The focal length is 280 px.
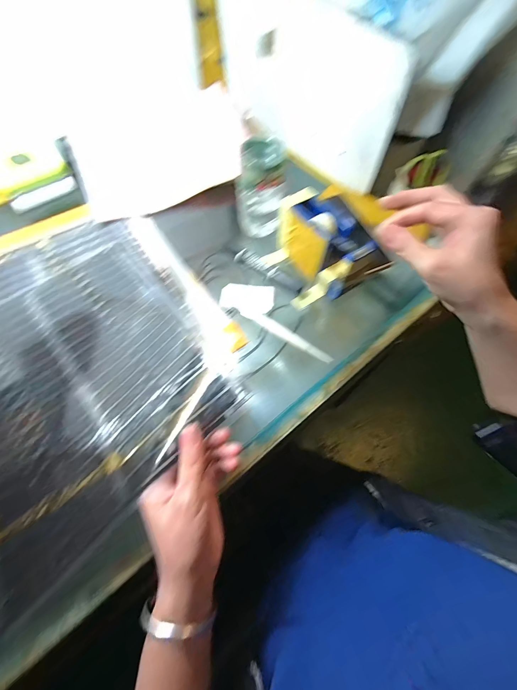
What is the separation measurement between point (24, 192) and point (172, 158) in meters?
0.26

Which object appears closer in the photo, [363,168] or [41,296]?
[41,296]

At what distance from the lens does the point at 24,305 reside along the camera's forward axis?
1.228 ft

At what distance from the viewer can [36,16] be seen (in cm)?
66.0

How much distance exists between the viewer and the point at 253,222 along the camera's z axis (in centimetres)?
44.4

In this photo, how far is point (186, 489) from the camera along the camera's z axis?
21.9 cm

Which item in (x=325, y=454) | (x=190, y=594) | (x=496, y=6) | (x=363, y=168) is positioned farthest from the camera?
(x=325, y=454)

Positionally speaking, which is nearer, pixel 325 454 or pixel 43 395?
pixel 43 395

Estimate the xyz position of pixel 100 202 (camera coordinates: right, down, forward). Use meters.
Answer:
(-0.264, -0.238, 0.463)

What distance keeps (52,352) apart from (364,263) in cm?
41.1

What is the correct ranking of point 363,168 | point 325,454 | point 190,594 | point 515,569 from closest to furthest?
point 515,569 → point 190,594 → point 363,168 → point 325,454

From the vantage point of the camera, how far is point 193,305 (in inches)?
14.84

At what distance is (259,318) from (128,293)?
7.28 inches

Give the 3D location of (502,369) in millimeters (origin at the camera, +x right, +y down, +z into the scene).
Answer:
(236, 23, 268)

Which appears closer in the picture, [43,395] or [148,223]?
[43,395]

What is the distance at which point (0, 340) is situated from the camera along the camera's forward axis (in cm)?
35.2

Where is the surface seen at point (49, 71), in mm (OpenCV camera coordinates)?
(-535, -702, 711)

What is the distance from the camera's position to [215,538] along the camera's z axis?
24.3cm

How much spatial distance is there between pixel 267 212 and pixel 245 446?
355mm

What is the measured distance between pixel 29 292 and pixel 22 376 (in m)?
0.13

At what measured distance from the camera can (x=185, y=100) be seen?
1.869 feet

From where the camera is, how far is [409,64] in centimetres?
33.8

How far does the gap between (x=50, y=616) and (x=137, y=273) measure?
0.37 m
